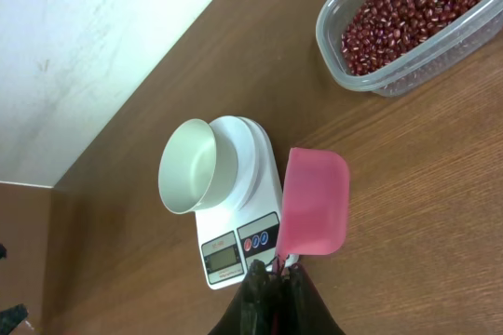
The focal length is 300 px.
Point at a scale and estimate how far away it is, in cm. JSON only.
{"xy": [239, 223], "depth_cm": 38.2}
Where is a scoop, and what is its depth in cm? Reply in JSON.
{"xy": [314, 224], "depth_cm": 10.4}
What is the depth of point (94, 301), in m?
0.638
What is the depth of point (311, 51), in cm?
39.6
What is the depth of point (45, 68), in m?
0.624
